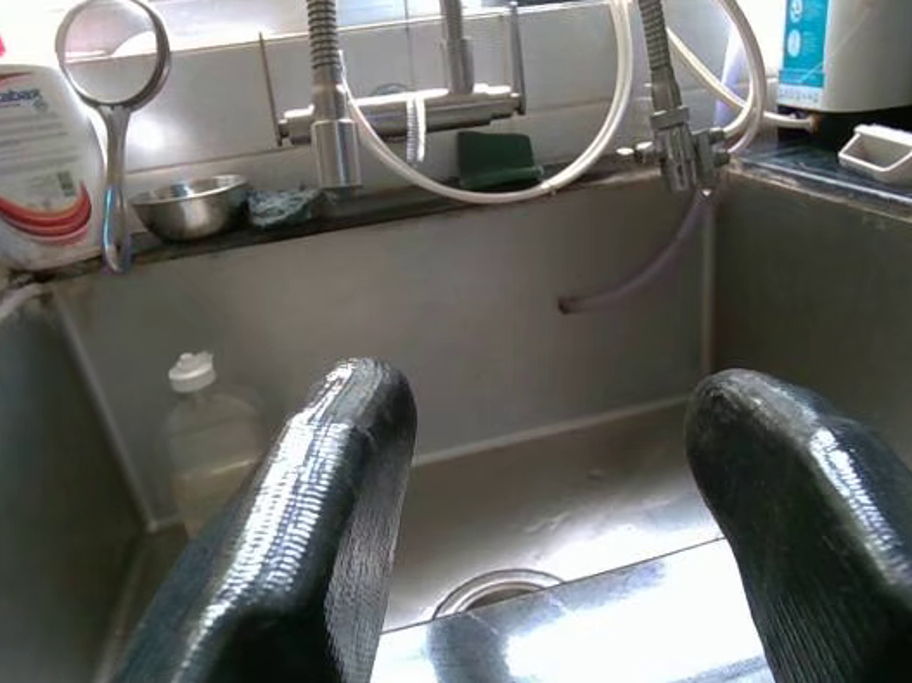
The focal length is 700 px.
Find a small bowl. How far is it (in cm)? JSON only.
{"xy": [189, 210], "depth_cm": 49.8}
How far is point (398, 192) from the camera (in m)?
0.54
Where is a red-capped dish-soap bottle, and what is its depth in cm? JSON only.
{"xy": [25, 158], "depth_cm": 46.1}
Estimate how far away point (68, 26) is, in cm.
47.8
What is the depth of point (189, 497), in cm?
49.8
